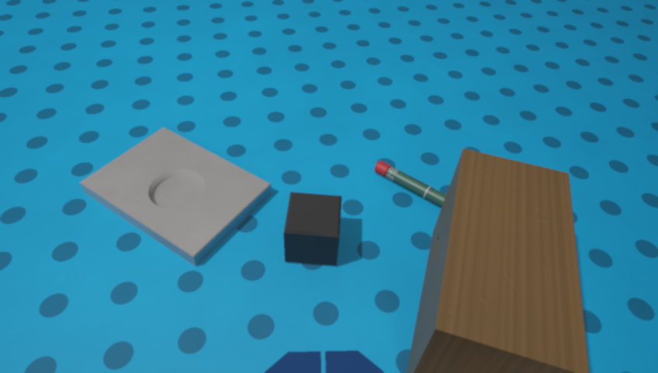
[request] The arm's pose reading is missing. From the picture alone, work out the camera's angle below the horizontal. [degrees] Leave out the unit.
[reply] 46
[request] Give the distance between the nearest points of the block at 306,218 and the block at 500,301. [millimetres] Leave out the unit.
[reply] 43
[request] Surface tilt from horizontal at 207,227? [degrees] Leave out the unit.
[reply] 0
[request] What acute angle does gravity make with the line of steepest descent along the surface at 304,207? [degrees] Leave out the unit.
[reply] 90
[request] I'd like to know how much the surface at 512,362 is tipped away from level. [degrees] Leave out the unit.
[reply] 90
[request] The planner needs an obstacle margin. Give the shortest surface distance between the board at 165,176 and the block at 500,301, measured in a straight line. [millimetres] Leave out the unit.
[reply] 92
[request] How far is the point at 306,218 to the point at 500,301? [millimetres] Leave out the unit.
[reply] 94
